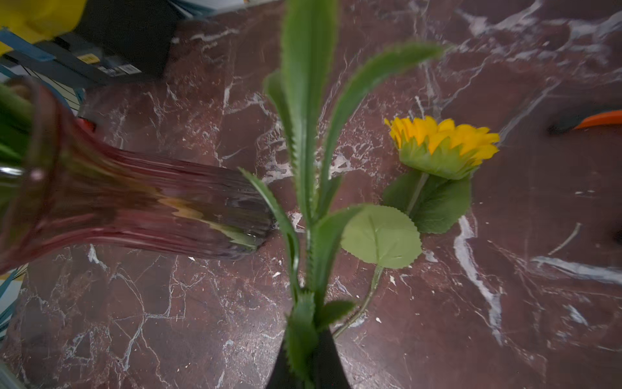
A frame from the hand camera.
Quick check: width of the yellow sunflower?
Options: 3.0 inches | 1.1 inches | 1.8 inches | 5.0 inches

1.8 inches

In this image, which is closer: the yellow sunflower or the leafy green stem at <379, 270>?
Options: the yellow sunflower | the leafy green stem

the yellow sunflower

